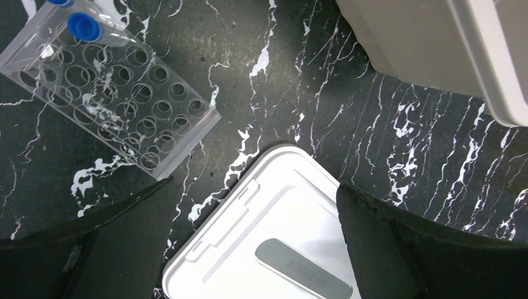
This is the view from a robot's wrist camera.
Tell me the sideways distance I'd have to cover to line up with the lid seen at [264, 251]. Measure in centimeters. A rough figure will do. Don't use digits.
Right by one centimetre
